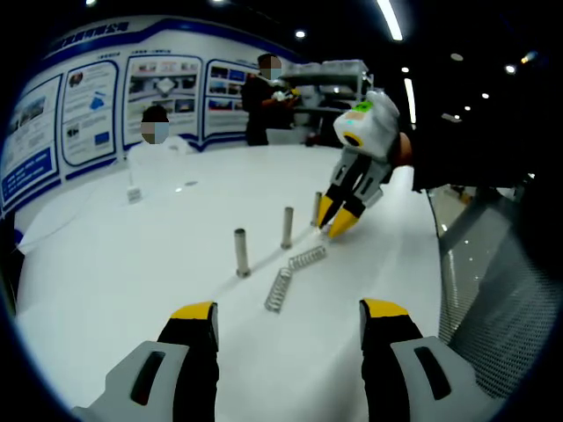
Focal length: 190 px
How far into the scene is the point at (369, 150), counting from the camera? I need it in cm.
approx. 20.0 centimeters
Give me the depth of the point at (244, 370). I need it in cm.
approx. 10.5 centimeters
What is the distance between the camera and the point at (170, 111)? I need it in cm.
approx. 156.2 centimeters
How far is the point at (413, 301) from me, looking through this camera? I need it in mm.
approx. 166 millimeters
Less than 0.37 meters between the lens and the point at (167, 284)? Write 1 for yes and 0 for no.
1
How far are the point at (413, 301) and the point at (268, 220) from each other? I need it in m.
approx. 0.258 meters
